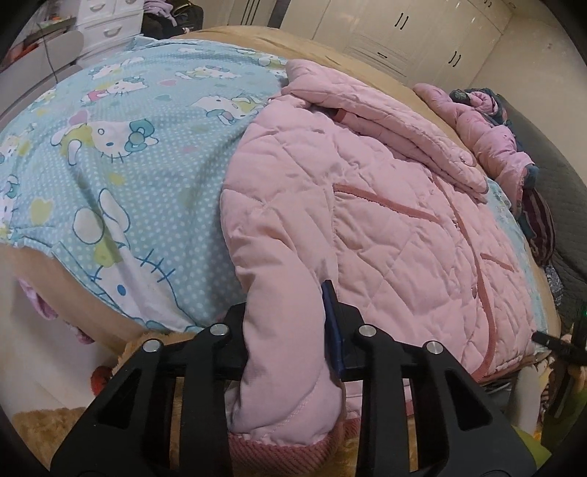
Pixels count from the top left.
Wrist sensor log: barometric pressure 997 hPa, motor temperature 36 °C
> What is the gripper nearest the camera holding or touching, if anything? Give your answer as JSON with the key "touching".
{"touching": "pink quilted garment"}
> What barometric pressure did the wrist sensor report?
997 hPa
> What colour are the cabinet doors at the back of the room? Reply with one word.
White
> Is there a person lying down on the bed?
No, nobody is lying on the bed.
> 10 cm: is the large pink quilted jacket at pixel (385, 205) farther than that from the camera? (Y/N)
Y
